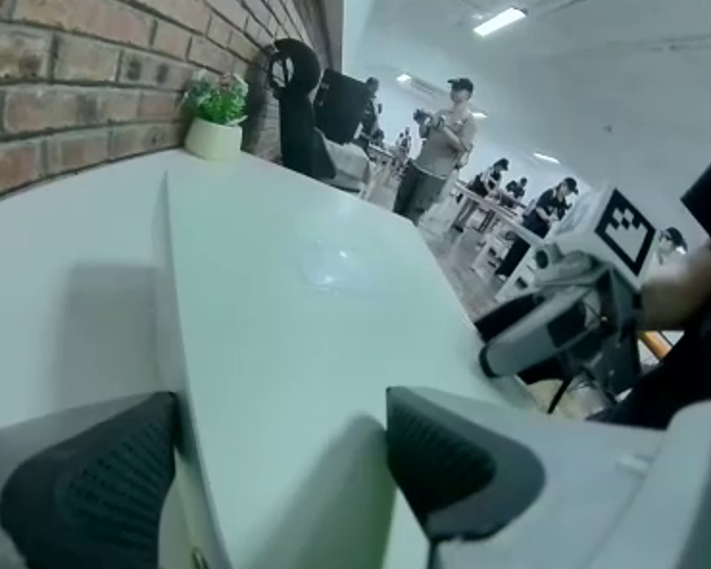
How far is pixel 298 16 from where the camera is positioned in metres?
0.869

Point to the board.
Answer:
(306, 304)

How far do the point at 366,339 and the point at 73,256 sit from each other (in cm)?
25.9

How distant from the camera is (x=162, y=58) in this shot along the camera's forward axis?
0.312m

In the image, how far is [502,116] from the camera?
12.614ft

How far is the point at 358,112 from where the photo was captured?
72.32 inches

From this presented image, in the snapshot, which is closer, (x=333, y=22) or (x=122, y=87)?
(x=122, y=87)

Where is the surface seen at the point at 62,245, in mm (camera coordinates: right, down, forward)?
(-263, -30, 177)

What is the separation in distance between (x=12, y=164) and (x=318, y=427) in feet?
1.235

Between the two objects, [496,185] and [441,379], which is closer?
[441,379]

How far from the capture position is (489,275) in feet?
12.052

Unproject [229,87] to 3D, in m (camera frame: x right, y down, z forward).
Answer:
(-0.233, -0.395, 0.459)

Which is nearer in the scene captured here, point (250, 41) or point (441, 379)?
point (441, 379)

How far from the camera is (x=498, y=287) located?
11.335 feet

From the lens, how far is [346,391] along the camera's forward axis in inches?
4.33

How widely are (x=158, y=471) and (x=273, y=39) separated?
1121mm

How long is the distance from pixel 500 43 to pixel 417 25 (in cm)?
116.4

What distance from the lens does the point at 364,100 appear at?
179.6 centimetres
